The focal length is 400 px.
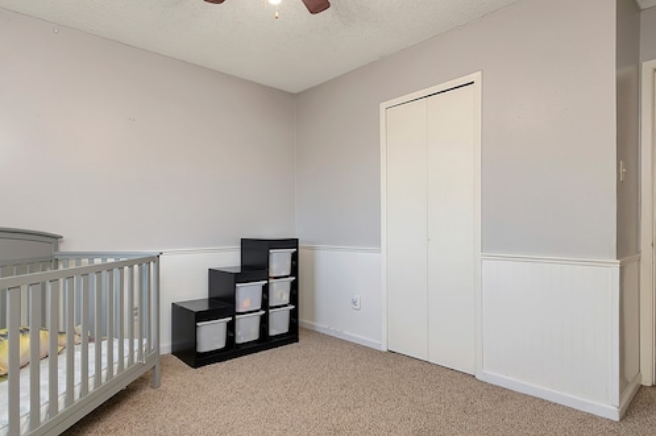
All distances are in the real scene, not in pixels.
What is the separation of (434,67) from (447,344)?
6.39 ft

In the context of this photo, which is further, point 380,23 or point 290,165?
point 290,165

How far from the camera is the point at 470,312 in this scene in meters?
2.74

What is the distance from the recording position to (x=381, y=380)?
2.63 m

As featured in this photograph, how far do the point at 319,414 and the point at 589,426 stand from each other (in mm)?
1313

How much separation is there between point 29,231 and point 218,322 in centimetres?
135

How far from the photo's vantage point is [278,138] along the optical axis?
393cm

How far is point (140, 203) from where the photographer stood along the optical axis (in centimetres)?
295

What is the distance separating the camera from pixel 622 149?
228 cm

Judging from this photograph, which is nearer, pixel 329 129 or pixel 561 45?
pixel 561 45

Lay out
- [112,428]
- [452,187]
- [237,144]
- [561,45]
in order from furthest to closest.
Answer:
[237,144]
[452,187]
[561,45]
[112,428]

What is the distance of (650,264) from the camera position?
2.64 metres

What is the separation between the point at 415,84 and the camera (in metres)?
3.03

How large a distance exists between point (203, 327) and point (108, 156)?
141cm

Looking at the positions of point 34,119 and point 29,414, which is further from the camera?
point 34,119

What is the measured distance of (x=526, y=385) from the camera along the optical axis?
2478 mm

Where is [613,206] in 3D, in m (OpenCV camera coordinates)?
(1.45, -0.07, 2.18)

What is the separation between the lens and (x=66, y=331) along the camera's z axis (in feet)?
5.47

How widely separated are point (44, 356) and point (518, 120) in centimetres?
291

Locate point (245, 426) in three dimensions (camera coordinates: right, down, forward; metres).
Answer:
(-0.41, 1.02, 1.98)

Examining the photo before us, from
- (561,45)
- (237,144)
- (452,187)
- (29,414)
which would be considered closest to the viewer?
(29,414)

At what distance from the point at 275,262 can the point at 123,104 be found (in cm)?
171

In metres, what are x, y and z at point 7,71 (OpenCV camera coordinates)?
(-1.99, -0.91, 2.29)
